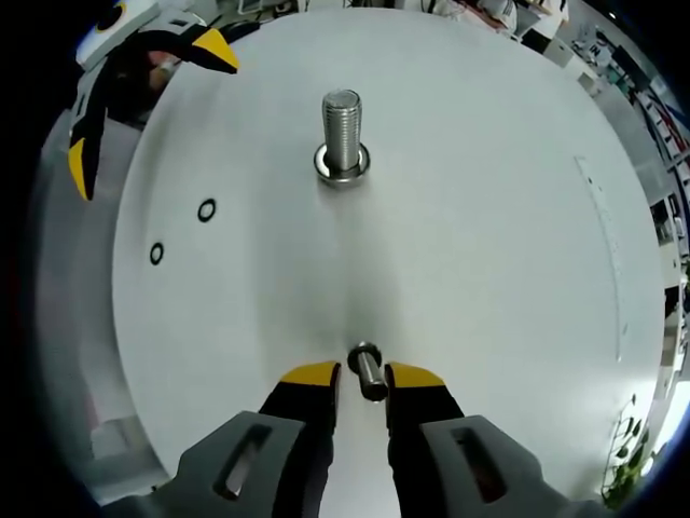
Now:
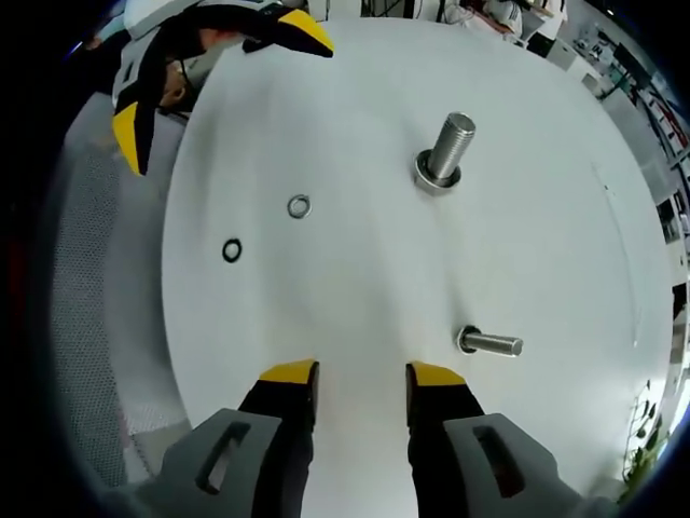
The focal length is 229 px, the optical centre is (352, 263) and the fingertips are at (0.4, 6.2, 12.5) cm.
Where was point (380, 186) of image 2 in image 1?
[283, 184]
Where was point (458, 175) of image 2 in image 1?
[365, 164]
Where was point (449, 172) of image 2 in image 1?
[351, 161]
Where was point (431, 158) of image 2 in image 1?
[329, 148]
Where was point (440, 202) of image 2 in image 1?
[349, 197]
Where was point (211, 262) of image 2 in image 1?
[143, 265]
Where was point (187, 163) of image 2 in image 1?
[137, 172]
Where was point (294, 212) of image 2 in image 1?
[203, 216]
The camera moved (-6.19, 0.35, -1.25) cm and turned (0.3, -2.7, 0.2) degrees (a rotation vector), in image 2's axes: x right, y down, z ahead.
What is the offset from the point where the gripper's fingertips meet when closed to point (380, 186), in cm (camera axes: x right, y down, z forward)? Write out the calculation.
In image 1: (283, 184)
Lens distortion: small
With the camera's turn undone = (283, 184) rotated by (-0.3, 2.7, -0.2) degrees = (294, 187)
Disparity in x = 294 - 380 = -86 px
Pixels from centre = 294 - 352 = -58 px
Depth = (focal length * move right - pixels from centre * move ahead) / disparity = (229 * (-6.19) - (-58) * (-1.25)) / (-86) = (-1417.51 - 72.5) / (-86) = -1490.01 / (-86) = 17.3 cm
Right of the camera: about 2.1 cm
Down from the camera: about -6.1 cm
From the fingertips = (right, down, depth) - fingertips = (2.1, -6.1, 17.3) - (0.4, 6.2, 12.5) = (1.7, -12.3, 4.8) cm
Would closing now pinch that exact spot? no
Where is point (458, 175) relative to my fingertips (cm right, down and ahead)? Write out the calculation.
In image 1: (365, 164)
Lens distortion: too large to triangulate
Estimated depth: about 14.7 cm
Right of the camera: about 7.8 cm
Down from the camera: about -6.5 cm
From the fingertips = (right, down, depth) - fingertips = (7.8, -6.5, 14.7) - (0.4, 6.2, 12.5) = (7.4, -12.7, 2.2) cm
Would closing now pinch that exact spot? no
